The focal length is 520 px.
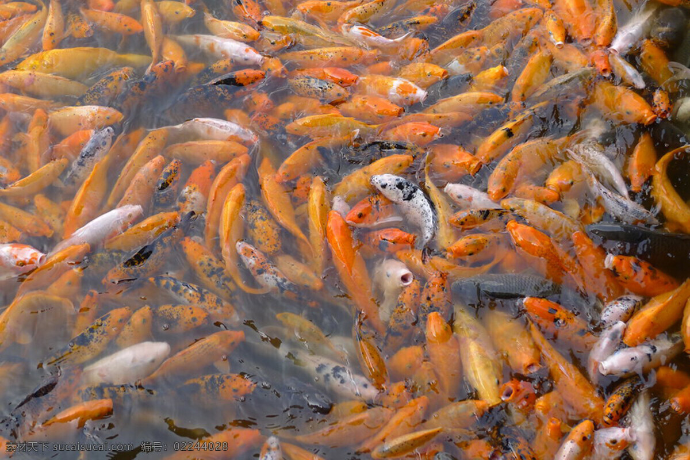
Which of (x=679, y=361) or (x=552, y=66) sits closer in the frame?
(x=679, y=361)

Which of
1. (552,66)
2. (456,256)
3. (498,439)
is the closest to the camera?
(498,439)

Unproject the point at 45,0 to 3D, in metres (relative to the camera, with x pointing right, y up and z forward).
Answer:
(-2.81, 2.15, 4.84)

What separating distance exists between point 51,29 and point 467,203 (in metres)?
3.84

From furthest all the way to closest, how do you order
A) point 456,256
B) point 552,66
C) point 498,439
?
point 552,66, point 456,256, point 498,439

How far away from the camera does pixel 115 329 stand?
3074mm

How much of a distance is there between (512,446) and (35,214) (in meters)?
3.36

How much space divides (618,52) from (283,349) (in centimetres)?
342

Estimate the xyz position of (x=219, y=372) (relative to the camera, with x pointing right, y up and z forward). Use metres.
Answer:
(-0.72, -0.82, 2.96)

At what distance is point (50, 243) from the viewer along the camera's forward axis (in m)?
3.44

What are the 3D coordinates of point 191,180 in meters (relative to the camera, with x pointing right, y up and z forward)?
(-1.08, 0.35, 3.62)

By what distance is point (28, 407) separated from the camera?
2.84 meters

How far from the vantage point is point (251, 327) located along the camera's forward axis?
10.2 ft

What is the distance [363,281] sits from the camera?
318cm

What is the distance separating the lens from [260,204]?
3.53m

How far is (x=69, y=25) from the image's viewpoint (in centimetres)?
458

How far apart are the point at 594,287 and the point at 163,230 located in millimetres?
2712

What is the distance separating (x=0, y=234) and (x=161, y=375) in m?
1.60

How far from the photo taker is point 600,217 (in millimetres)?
3297

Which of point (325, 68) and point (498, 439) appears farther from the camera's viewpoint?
point (325, 68)

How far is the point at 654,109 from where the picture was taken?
12.1 ft

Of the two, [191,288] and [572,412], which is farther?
[191,288]

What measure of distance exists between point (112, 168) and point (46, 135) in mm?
651
